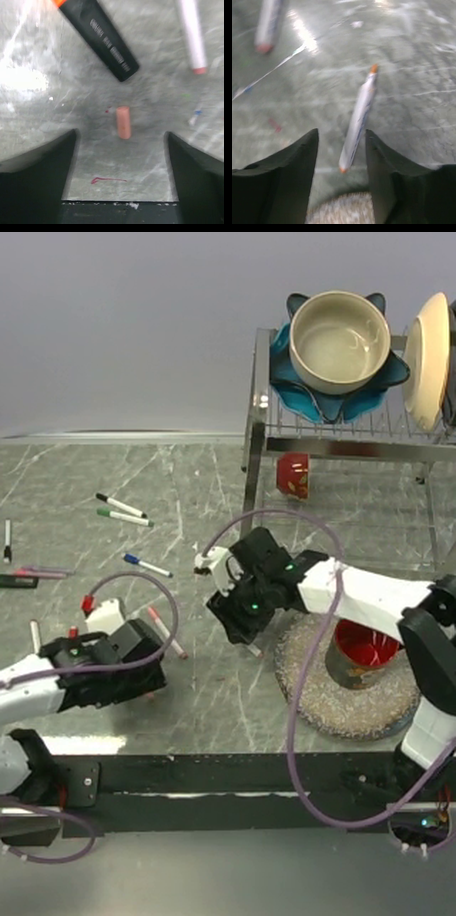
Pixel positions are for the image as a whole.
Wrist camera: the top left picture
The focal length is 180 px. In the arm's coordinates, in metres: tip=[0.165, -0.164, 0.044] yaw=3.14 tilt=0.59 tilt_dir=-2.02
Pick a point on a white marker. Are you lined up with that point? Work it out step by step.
White marker: at (192, 37)
Going straight down, the gripper lands at: (113, 118)
Error right in the image ≈ 0.071 m
Error up in the image ≈ 0.076 m
Image right, in the arm's axes = (cos(yaw), sin(yaw)) = (cos(3.14), sin(3.14)) = (-1.000, 0.002)
Image up, in the arm's axes = (-sin(yaw), cos(yaw)) = (-0.002, -1.000)
Move = error right × image right + error up × image up = 0.071 × (-1.000, 0.002) + 0.076 × (-0.002, -1.000) = (-0.071, -0.076) m
Target = tip + move = (0.165, -0.164) + (-0.071, -0.076) = (0.094, -0.240) m
Distance to move = √((-0.071)² + (-0.076)²) = 0.104 m
Lined up (within 0.02 m)? 0.104 ≥ 0.02, so no
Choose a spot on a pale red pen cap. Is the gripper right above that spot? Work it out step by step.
Pale red pen cap: at (123, 122)
Going straight down, the gripper lands at: (113, 118)
Error right in the image ≈ 0.008 m
Error up in the image ≈ -0.001 m
Image right, in the arm's axes = (cos(yaw), sin(yaw)) = (cos(3.14), sin(3.14)) = (-1.000, 0.002)
Image up, in the arm's axes = (-sin(yaw), cos(yaw)) = (-0.002, -1.000)
Move = error right × image right + error up × image up = 0.008 × (-1.000, 0.002) + (-0.001) × (-0.002, -1.000) = (-0.008, 0.001) m
Target = tip + move = (0.165, -0.164) + (-0.008, 0.001) = (0.157, -0.163) m
Distance to move = √((-0.008)² + 0.001²) = 0.008 m
Lined up (within 0.02 m)? 0.008 < 0.02, so yes
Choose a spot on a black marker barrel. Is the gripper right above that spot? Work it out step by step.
Black marker barrel: at (102, 42)
Going straight down, the gripper lands at: (113, 118)
Error right in the image ≈ -0.010 m
Error up in the image ≈ 0.071 m
Image right, in the arm's axes = (cos(yaw), sin(yaw)) = (cos(3.14), sin(3.14)) = (-1.000, 0.002)
Image up, in the arm's axes = (-sin(yaw), cos(yaw)) = (-0.002, -1.000)
Move = error right × image right + error up × image up = -0.010 × (-1.000, 0.002) + 0.071 × (-0.002, -1.000) = (0.010, -0.071) m
Target = tip + move = (0.165, -0.164) + (0.010, -0.071) = (0.175, -0.235) m
Distance to move = √(0.010² + (-0.071)²) = 0.072 m
Lined up (within 0.02 m)? 0.072 ≥ 0.02, so no
